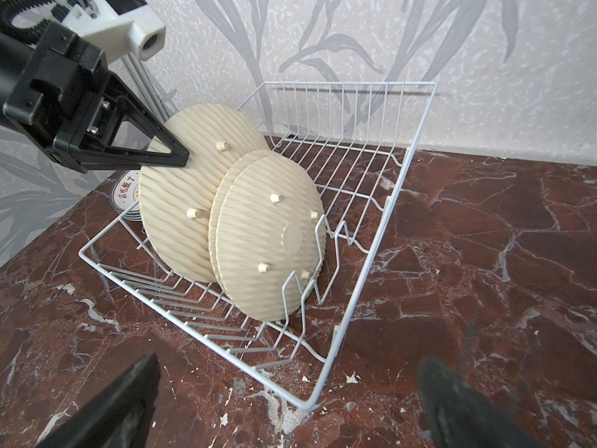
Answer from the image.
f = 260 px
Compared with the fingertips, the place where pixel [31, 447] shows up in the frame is lower.
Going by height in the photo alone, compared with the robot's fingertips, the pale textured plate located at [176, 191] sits higher.
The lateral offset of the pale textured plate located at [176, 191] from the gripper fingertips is 0.103 m left.
